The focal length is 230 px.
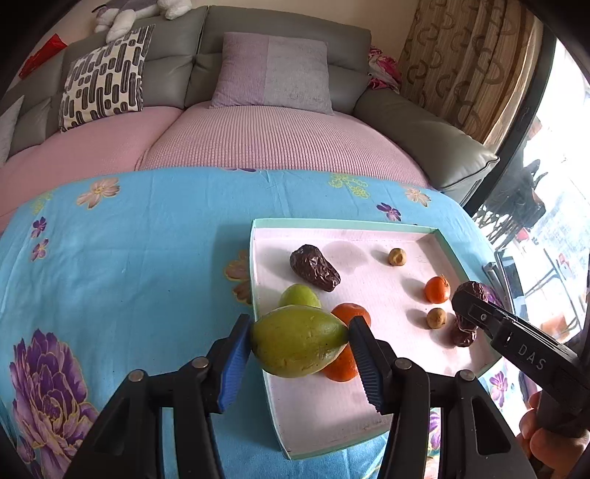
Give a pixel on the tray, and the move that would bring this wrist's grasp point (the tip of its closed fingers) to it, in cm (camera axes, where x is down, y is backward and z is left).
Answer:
(343, 224), offset (-7.9, -14.6, -5.6)

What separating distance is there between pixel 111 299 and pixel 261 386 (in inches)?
6.94

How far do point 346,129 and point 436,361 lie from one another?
62.3cm

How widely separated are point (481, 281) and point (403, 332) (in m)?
0.232

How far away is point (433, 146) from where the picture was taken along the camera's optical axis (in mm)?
543

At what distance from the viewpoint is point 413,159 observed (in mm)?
597

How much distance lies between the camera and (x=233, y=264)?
23.8 centimetres

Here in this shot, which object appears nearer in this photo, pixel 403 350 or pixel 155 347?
pixel 155 347

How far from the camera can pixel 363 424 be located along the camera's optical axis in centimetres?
15.7

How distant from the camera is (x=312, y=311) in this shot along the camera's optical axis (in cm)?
11.0

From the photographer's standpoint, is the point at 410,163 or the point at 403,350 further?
the point at 410,163

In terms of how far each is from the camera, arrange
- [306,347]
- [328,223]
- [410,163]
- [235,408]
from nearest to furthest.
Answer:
[306,347], [235,408], [328,223], [410,163]

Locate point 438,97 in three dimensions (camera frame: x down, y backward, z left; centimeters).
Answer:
(-80.2, -73.8, -68.8)

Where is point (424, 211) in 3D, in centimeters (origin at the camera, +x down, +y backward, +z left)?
(-9.9, -40.4, -25.6)

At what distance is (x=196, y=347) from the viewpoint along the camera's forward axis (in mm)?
173

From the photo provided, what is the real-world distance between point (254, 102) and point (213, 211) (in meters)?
0.523

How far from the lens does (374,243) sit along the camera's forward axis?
0.995ft

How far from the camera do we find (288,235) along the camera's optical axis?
268 millimetres
